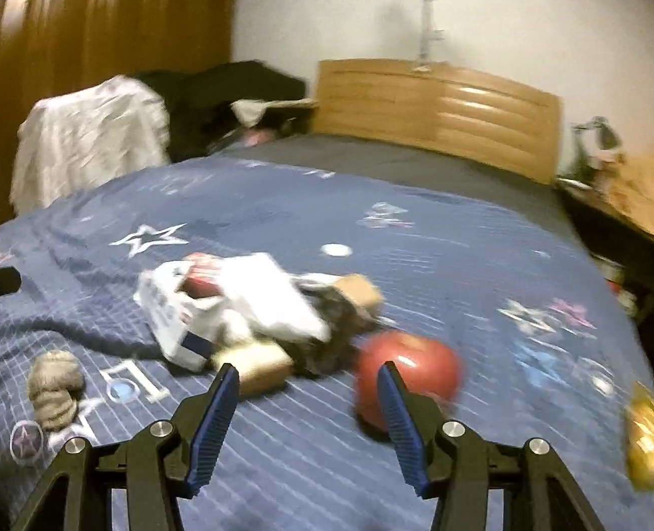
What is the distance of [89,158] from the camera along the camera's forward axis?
992mm

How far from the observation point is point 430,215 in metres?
0.65

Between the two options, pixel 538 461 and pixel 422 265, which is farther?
pixel 422 265

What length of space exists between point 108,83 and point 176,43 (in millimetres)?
661

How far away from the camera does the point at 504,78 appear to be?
125.4 cm

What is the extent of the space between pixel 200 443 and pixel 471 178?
1.28 meters

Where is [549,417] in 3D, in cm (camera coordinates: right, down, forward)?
(19.7, 12.6, 19.1)

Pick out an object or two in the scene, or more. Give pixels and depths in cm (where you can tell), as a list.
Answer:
- yellow wrapper (648, 440)
- blue star-patterned bedspread (459, 268): 43.1 cm
- wooden headboard (438, 107): 149.4 cm
- red apple (406, 380)

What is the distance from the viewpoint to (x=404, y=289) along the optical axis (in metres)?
0.38

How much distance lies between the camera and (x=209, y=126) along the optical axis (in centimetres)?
155.0

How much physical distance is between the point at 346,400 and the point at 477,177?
1.20m

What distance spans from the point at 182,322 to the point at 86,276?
260mm

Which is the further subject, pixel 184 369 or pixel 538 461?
pixel 184 369

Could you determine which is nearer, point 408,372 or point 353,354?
point 408,372

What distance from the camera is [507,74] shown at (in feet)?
4.09

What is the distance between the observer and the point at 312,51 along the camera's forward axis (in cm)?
173.5

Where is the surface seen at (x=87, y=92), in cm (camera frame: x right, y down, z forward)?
(-121.1, -94.2, 104.2)

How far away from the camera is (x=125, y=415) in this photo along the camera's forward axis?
0.608 feet
